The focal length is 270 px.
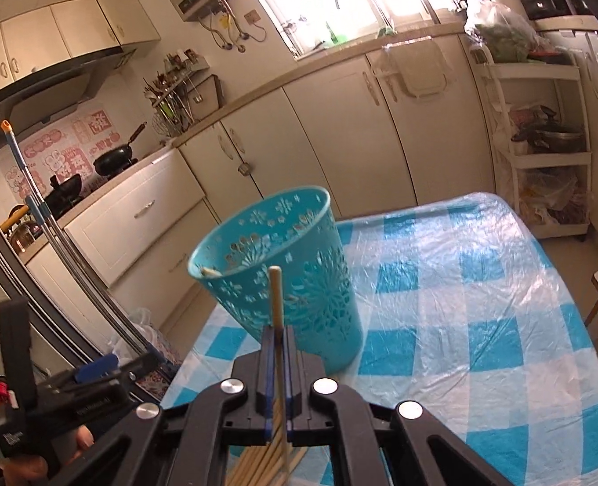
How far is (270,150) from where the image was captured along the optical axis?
119.1cm

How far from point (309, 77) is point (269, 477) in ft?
3.757

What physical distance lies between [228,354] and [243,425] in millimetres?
298

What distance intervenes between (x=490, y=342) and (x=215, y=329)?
36.6 centimetres

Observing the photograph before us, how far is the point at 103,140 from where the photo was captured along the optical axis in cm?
142.1

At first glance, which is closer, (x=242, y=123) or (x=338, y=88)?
(x=338, y=88)

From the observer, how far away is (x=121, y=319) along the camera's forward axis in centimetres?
56.2

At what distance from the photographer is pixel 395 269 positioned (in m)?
0.340

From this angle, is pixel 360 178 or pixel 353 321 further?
pixel 360 178

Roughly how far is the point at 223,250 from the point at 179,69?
183.7 centimetres

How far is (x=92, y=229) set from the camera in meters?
0.888

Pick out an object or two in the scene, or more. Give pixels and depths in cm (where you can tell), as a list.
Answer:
- teal cut-out basket (323, 303): 20.8 cm
- white shelf rack (543, 149)

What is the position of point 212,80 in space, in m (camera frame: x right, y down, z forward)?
(-0.546, -1.102, 1.509)

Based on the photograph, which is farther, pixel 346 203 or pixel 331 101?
pixel 346 203

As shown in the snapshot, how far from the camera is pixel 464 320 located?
0.755 feet

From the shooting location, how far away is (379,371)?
23.0 centimetres

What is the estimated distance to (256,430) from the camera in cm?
5.9

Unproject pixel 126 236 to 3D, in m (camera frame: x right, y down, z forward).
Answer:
(-0.766, -0.046, 1.036)
